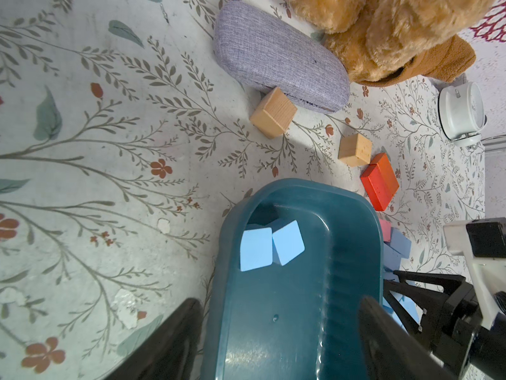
The arm brings its fingertips to the teal tray near (283,322) by translating the gripper 0 cm left, 12 cm down and 7 cm forward.
Projected onto the approach axis, the distance from the fingertips to the brown plush toy near (380,33) comes to 18 cm.
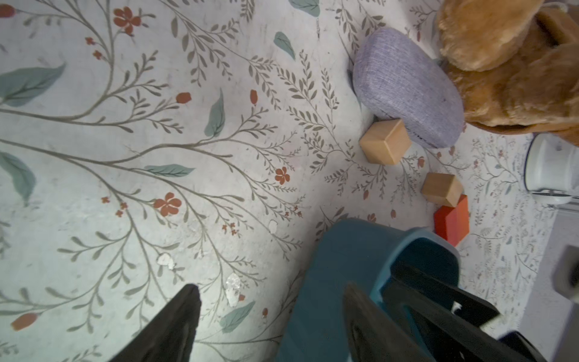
The arm brings its fingertips to the tan cube near (384,142) by translating the gripper 10 cm right, 3 cm up and 11 cm forward.
Projected onto the approach axis, the distance from the fingertips to the brown plush toy near (509,49) comes to 14 cm.
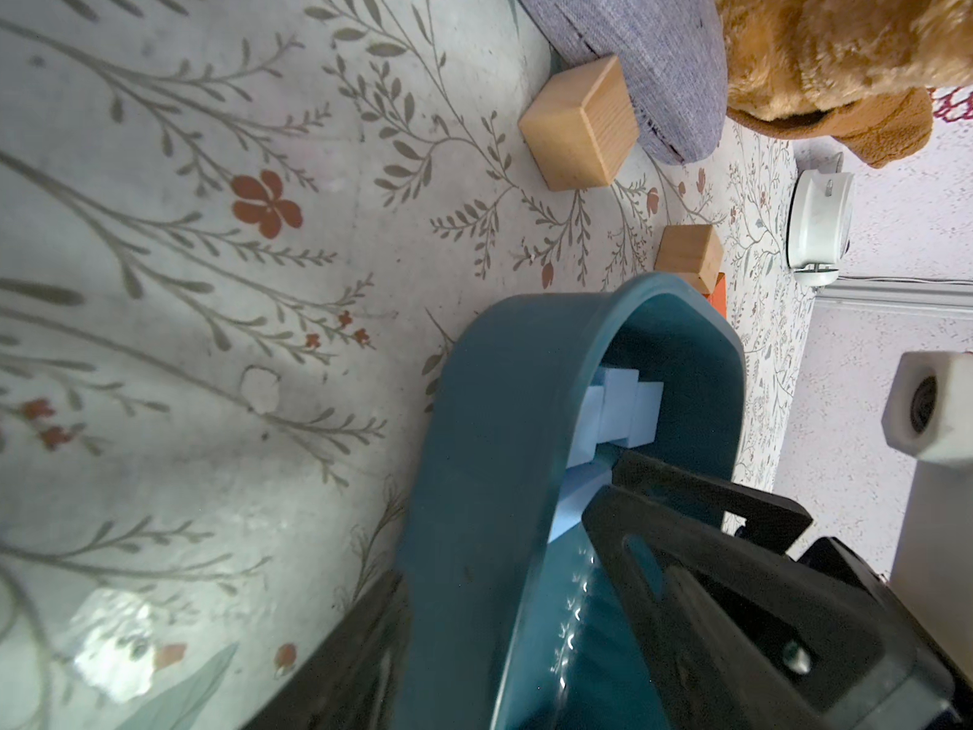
The arm brings its fingertips to the tan cube near (578,124) by translating the gripper 1 cm right, 9 cm up and 10 cm forward.
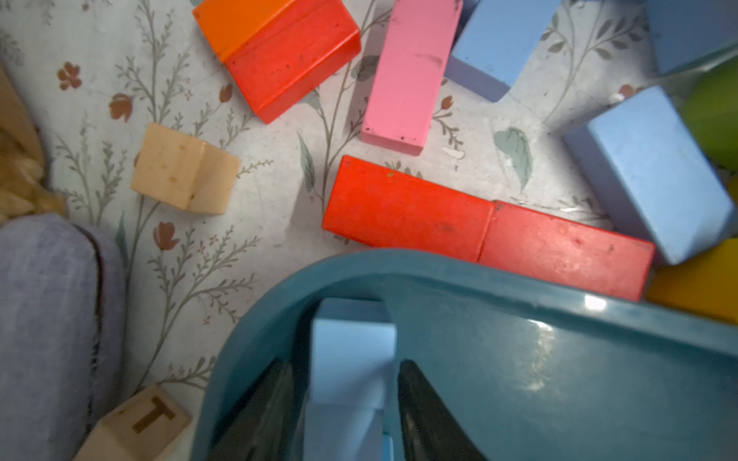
The arm brings its fingertips to the tan cube near (137,433) by translating the gripper 10 cm left, 4 cm down and 0 cm forward.
